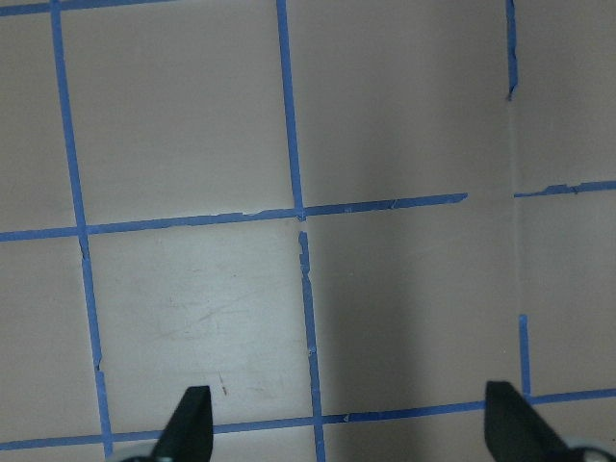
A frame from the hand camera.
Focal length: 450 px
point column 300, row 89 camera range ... 48.4 centimetres
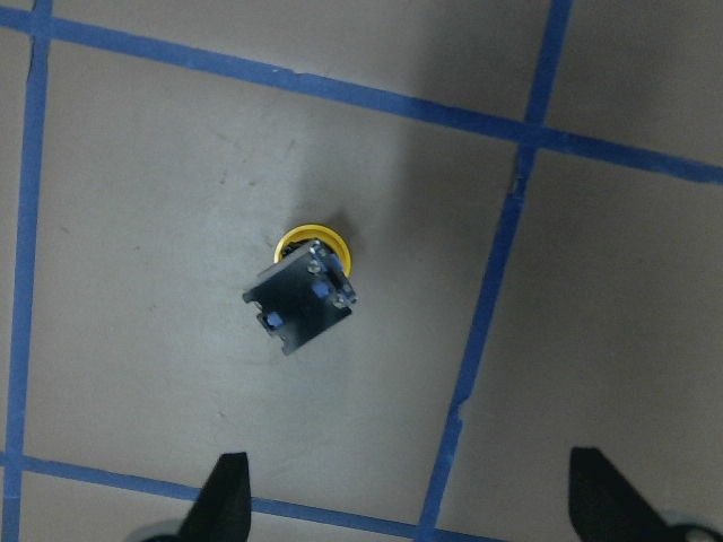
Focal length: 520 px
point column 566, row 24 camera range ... 25.1 centimetres
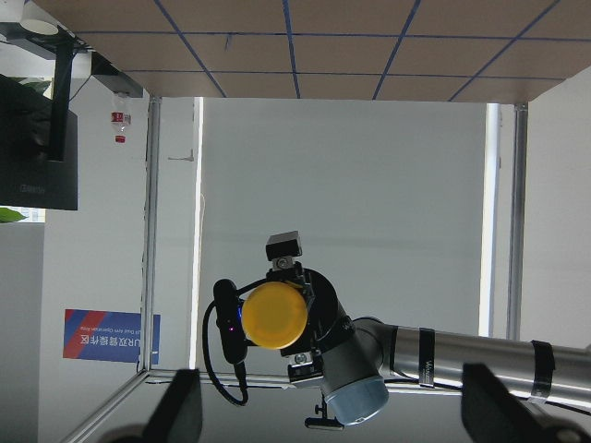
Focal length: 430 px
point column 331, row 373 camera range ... 53.0 centimetres
